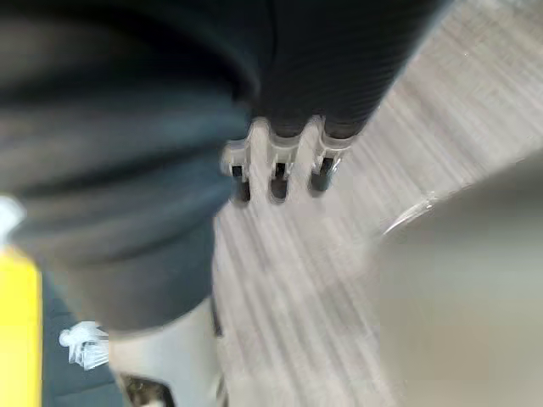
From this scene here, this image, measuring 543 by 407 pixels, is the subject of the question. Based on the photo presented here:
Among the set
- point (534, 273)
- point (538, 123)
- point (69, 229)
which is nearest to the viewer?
point (69, 229)

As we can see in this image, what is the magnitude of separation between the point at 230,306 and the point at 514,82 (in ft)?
2.53

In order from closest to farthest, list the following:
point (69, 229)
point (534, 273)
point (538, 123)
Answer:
point (69, 229) → point (534, 273) → point (538, 123)

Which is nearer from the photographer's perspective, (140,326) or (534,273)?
(140,326)

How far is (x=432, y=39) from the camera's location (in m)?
0.58

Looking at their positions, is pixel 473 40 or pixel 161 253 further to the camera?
pixel 473 40

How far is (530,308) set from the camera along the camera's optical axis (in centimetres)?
14.6

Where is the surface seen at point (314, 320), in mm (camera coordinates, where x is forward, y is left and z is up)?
(547, -108, -234)

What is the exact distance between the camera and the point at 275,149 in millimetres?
115

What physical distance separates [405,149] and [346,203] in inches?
6.52

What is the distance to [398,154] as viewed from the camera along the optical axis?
55.3 centimetres

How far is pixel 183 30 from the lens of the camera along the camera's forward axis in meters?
0.04

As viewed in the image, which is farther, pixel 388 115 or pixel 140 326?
pixel 388 115

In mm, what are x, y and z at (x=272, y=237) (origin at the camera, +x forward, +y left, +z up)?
(635, -22, -64)

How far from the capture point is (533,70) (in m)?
0.48

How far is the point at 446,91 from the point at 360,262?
1.334 ft

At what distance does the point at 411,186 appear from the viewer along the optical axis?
0.53 m

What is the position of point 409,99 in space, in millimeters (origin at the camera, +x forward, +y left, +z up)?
(571, -325, 252)

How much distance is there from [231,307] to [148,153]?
65.1 cm

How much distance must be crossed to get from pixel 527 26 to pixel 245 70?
2.587ft

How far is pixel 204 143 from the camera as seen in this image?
0.146 feet

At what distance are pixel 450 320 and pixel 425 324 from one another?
40mm

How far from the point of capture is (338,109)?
0.227 feet
